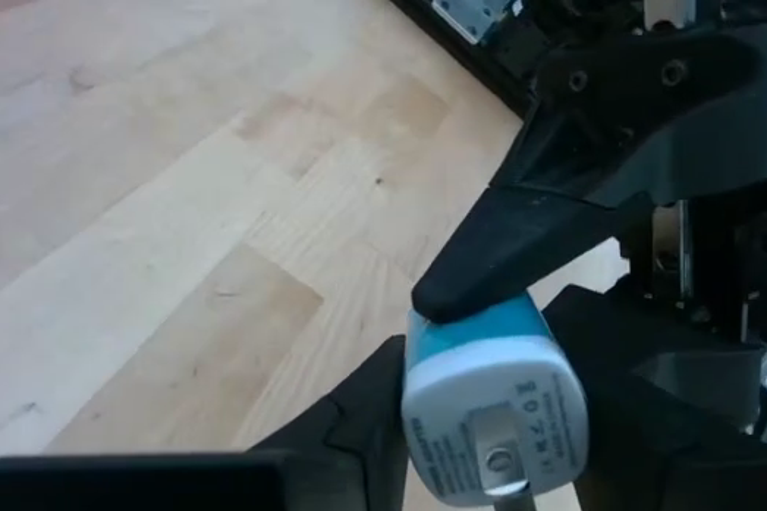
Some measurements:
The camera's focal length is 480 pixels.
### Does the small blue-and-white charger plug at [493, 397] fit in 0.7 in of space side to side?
no

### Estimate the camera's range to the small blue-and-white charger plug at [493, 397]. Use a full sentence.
In camera coordinates, the small blue-and-white charger plug at [493, 397] has a depth of 7 cm.

